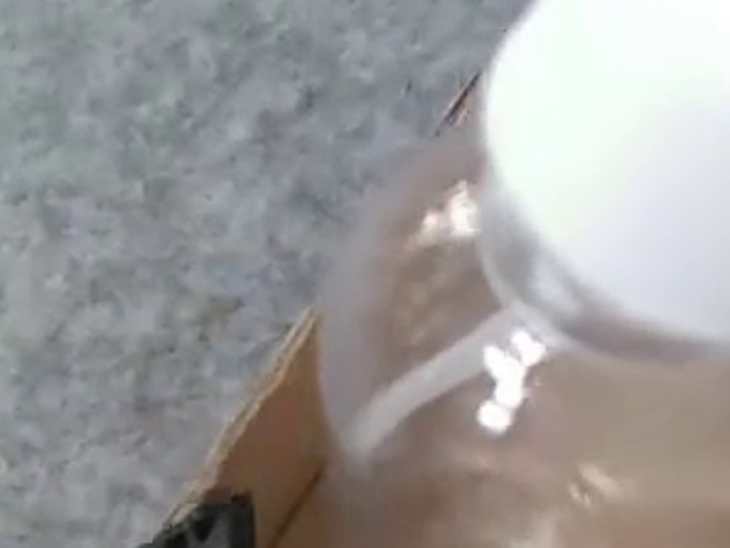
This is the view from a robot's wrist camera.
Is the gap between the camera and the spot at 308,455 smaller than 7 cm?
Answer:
no
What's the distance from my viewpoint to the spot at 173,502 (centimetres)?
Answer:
19.2 cm
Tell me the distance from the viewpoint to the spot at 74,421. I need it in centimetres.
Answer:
19.6 cm
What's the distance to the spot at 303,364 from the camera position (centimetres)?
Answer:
15.7 cm
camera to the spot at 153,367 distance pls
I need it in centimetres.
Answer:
20.3 cm
